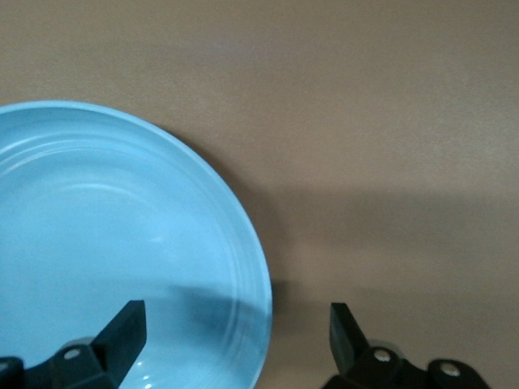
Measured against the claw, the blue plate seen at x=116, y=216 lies left.
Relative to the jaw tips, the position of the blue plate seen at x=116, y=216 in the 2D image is higher.
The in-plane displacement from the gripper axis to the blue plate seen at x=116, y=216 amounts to 6.6 centimetres left and 4.8 centimetres up.
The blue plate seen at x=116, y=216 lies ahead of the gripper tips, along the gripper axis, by 0.8 centimetres.
